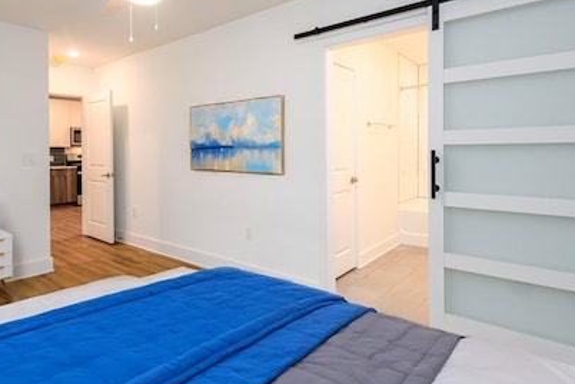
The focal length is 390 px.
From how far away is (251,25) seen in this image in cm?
370

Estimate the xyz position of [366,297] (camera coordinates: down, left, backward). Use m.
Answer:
(0.89, -0.66, -3.62)

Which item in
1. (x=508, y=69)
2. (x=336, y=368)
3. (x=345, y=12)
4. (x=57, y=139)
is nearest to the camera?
(x=336, y=368)

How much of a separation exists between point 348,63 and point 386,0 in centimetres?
125

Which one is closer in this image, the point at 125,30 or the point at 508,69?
the point at 508,69

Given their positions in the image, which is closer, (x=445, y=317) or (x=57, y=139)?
(x=445, y=317)

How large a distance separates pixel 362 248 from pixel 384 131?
155 centimetres

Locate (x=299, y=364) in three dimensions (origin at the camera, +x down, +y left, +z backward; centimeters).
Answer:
(56, -3, -135)

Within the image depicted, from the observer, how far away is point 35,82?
376 cm

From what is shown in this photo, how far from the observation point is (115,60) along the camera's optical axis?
5.09m

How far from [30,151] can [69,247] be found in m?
1.67

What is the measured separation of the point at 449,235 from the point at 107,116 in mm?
4289

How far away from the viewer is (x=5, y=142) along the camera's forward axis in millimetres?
3610

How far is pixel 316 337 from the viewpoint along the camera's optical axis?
1.51 m

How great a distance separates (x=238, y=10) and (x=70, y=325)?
3.09 m

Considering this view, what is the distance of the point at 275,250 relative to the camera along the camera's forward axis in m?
3.79

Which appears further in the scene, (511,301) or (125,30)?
(125,30)

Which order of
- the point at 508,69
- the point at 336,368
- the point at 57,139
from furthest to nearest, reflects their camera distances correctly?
the point at 57,139 → the point at 508,69 → the point at 336,368

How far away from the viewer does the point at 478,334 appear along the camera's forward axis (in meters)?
2.81

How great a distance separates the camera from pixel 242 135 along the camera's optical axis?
389cm

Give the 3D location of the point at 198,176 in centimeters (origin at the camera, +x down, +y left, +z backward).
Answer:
(-18, 104, -434)

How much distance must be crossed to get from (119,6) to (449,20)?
2182 mm

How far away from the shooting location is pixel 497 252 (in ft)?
8.92
